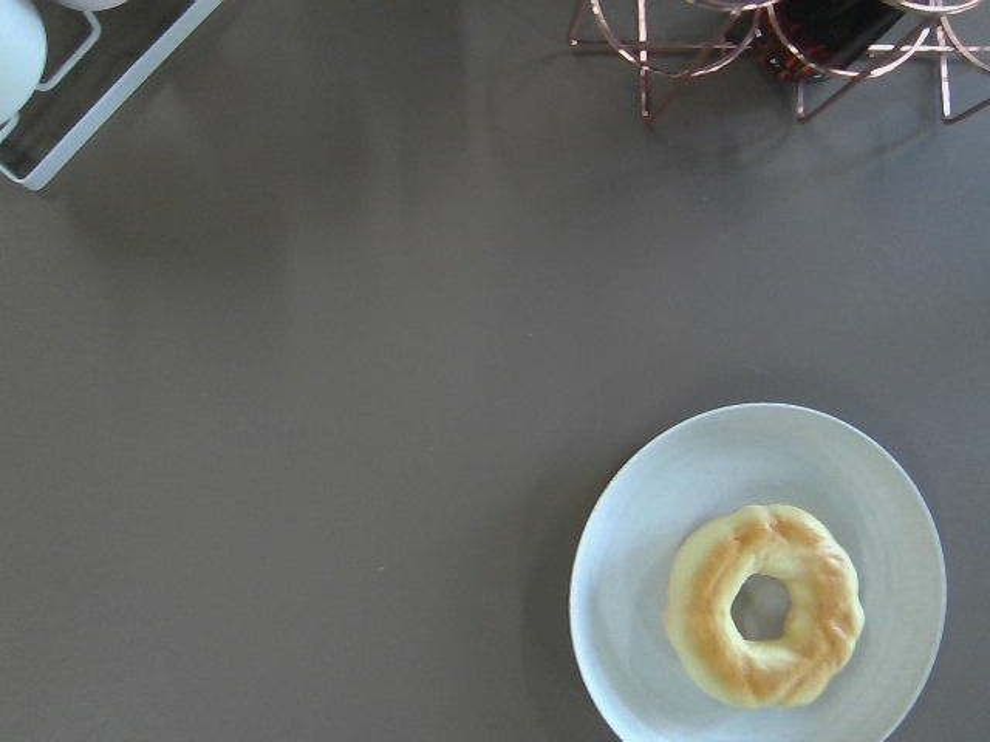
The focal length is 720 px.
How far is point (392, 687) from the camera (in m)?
0.367
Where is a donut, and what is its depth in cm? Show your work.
Position in the image: (778, 541)
Opposite edges: (759, 506), (766, 706)
Size in the image = √((766 − 759)² + (706 − 506)²) = 200 px
Actual size ≈ 9.8 cm
Depth = focal length × actual size / size in the image = 720 × 9.8 / 200 = 35.3 cm
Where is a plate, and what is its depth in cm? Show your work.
Position in the image: (727, 459)
Opposite edges: (573, 572), (944, 572)
Size in the image = 944 − 573 = 371 px
Actual size ≈ 20.0 cm
Depth = focal length × actual size / size in the image = 720 × 20.0 / 371 = 38.8 cm
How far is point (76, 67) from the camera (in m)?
0.361
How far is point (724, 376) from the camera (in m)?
0.394
